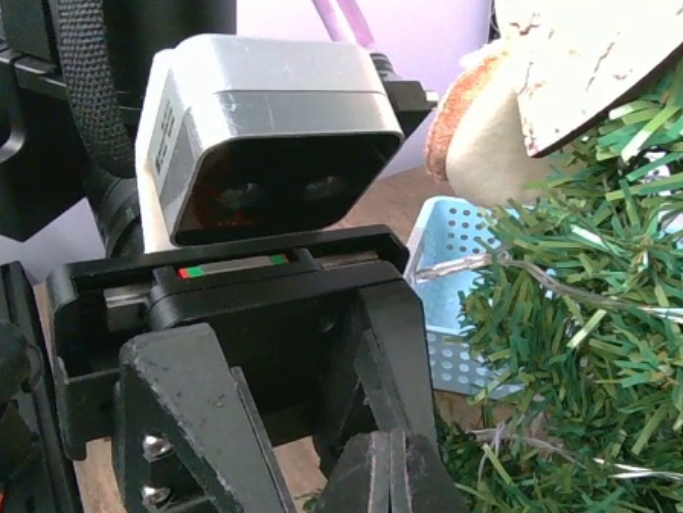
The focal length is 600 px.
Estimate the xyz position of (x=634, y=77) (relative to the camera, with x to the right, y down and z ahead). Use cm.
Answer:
(6.2, -3.8, 12.0)

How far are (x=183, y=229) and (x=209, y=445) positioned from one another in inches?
1.81

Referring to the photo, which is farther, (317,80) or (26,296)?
(26,296)

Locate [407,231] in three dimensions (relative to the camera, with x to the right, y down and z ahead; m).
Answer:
(0.085, -0.032, 0.750)

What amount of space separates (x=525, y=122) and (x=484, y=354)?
0.066 meters

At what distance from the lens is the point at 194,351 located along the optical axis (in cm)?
13.5

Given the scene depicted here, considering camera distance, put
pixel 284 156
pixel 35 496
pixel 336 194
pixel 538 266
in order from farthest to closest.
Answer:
pixel 35 496
pixel 538 266
pixel 336 194
pixel 284 156

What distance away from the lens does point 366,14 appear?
79.2cm

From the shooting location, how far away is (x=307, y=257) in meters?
0.169

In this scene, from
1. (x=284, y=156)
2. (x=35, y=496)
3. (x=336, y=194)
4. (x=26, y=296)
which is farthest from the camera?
(x=26, y=296)

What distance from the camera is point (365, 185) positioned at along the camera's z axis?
5.48 inches

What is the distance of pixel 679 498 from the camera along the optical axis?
169 mm

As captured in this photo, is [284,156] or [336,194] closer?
[284,156]

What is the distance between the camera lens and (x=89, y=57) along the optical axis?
171 millimetres

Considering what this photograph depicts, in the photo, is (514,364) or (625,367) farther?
(514,364)

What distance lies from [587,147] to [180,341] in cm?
11.1

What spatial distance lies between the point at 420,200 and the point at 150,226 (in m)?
0.671

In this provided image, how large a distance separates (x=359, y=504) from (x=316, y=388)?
118mm

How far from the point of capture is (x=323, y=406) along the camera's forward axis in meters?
0.185

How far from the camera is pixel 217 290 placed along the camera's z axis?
0.150 metres

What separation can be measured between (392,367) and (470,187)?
84mm

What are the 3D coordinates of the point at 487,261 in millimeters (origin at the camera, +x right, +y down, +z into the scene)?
(46, 2, 185)

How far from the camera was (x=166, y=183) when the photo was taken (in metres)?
0.128
